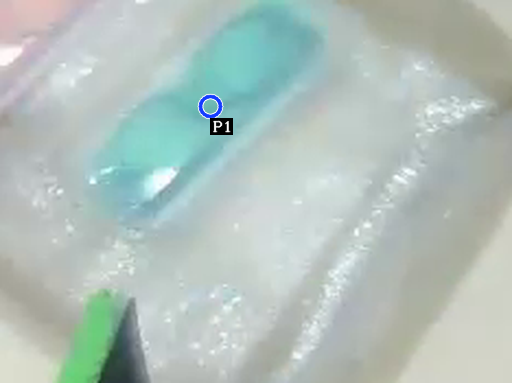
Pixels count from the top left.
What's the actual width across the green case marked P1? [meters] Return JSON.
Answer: {"value_m": 0.047}
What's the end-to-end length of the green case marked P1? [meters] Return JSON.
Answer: {"value_m": 0.157}
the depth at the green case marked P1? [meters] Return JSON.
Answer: {"value_m": 0.453}
